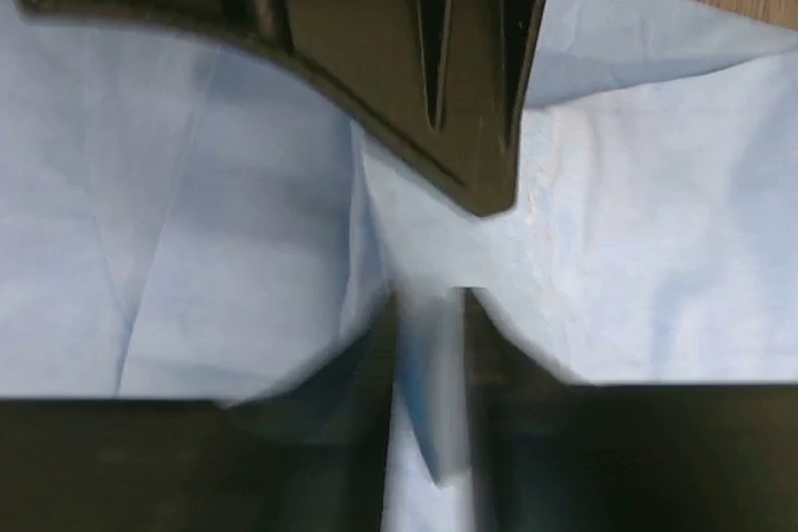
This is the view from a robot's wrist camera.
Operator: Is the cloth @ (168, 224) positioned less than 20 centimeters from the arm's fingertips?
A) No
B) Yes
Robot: B
